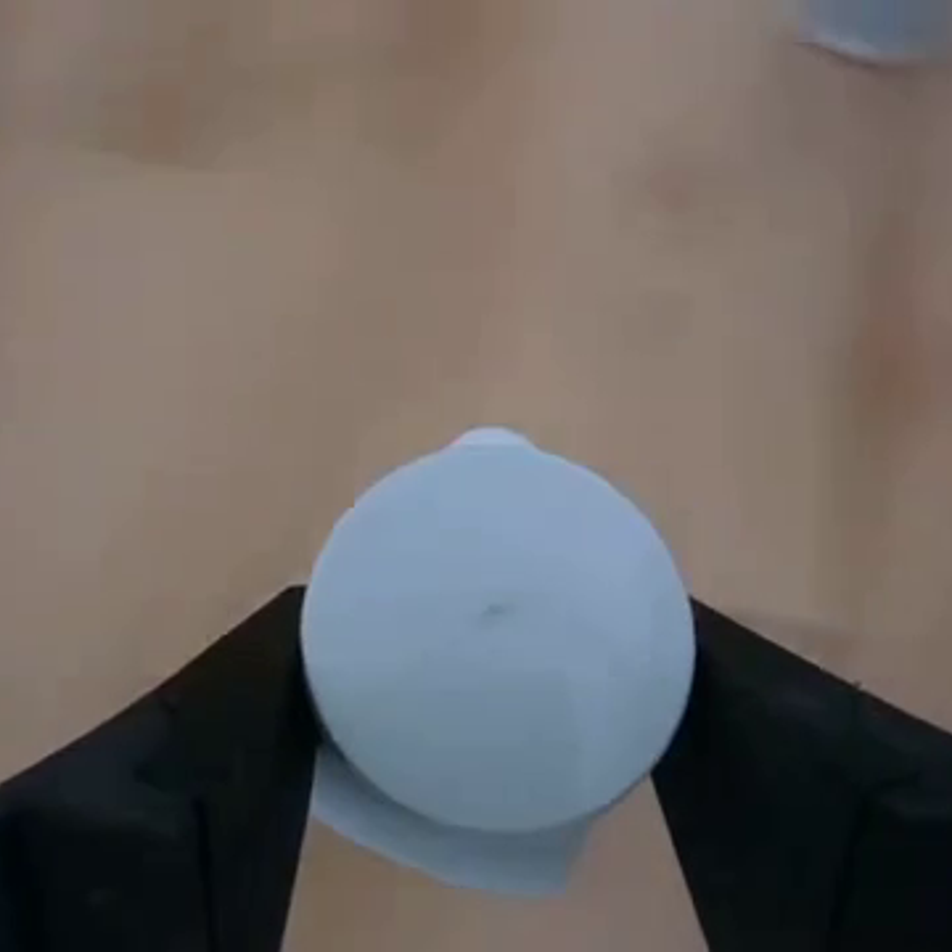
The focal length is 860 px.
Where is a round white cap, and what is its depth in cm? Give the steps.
Pixel: (337, 673)
Edges: (314, 577), (661, 751)
Span in the image = sqrt((661 - 314)^2 + (751 - 577)^2) = 388 px
Physical span: about 3.7 cm
Depth = focal length * physical span / span in the image = 860 * 3.7 / 388 = 8.2 cm
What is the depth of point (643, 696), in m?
0.08
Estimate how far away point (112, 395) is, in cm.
21.7
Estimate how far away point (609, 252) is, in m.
0.23
